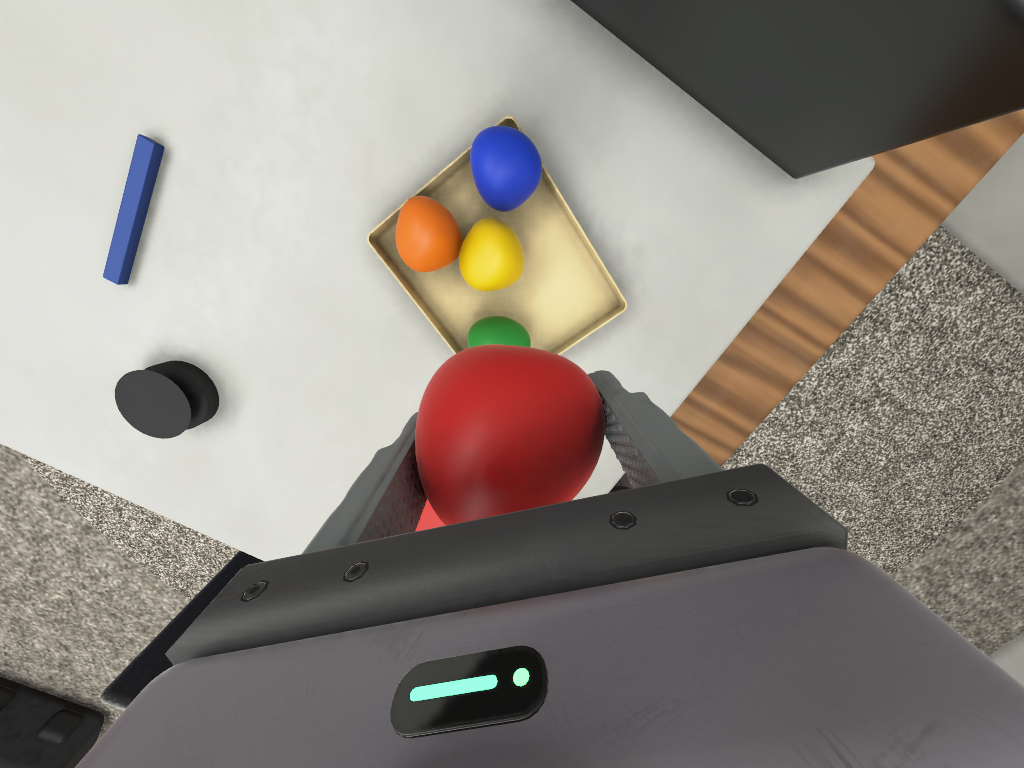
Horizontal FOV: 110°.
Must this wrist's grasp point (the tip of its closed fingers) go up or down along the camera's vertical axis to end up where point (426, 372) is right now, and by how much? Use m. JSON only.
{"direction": "up", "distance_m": 0.031}

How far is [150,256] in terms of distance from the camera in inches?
18.95

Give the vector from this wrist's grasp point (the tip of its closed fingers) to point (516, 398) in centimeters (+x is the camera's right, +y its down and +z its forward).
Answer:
(0.0, -1.0, -6.8)

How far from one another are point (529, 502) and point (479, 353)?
0.184 ft

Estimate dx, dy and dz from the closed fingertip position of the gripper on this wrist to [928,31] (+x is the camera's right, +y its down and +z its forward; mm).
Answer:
(271, -245, 52)

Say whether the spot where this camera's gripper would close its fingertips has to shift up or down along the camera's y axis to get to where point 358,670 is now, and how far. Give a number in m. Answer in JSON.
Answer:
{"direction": "down", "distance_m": 0.024}

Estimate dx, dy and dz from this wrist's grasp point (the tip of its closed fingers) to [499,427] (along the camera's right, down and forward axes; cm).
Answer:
(-0.5, -0.1, -7.2)

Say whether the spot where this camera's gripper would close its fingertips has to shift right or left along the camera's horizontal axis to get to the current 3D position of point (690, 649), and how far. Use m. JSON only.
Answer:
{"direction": "right", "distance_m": 0.020}

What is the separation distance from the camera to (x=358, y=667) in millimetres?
49

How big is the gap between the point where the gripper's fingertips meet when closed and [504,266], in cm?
26.5

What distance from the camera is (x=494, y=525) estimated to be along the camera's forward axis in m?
0.071

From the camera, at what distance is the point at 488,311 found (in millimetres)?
496

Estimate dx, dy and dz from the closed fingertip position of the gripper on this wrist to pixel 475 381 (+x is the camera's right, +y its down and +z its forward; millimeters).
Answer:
(-13, -15, -64)

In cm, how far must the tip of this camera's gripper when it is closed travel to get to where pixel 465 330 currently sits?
33.8

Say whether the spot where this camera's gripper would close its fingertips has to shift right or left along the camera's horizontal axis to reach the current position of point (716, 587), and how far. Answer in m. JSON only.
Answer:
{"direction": "right", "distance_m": 0.026}

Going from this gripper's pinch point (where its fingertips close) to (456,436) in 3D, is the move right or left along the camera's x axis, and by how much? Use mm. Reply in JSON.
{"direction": "left", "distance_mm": 19}

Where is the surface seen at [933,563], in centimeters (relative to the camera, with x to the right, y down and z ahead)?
(205.9, 87.7, 177.5)

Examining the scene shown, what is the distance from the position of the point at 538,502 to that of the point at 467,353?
2.39 inches

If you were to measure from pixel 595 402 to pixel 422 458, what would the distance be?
67 millimetres

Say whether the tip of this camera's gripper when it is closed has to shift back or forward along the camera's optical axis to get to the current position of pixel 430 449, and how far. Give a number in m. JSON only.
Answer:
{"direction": "back", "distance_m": 0.061}
